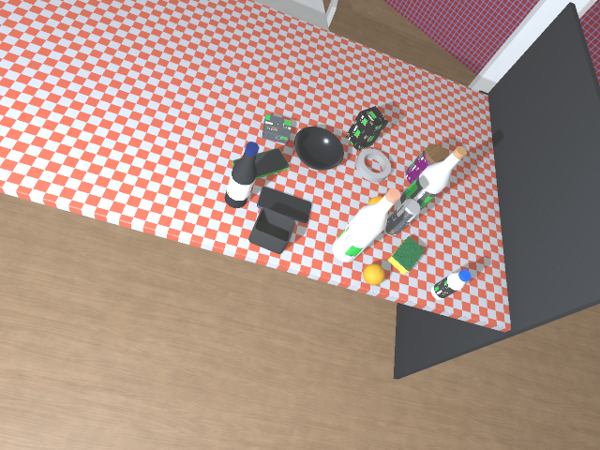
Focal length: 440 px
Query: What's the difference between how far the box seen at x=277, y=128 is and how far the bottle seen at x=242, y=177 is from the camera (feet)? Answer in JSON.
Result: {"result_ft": 0.8}
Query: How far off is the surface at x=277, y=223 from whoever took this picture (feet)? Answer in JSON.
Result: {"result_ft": 3.9}
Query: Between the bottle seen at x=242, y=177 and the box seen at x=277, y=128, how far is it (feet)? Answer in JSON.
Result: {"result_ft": 1.0}
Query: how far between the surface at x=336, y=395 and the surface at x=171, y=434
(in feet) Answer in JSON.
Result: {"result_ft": 2.1}
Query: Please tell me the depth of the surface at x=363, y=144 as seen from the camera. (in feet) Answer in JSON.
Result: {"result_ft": 4.6}
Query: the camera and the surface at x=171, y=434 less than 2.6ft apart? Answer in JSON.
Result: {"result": false}
